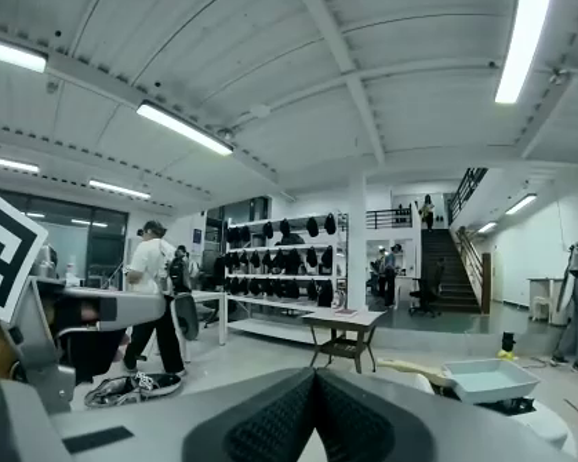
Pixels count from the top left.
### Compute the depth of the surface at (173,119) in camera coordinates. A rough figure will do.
1.9 metres

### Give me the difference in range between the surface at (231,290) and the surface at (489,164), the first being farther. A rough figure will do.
1.2 metres

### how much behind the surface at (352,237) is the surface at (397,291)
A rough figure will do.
1.2 metres

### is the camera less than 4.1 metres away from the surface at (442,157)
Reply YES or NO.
YES

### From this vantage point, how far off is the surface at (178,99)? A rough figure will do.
2.1 metres

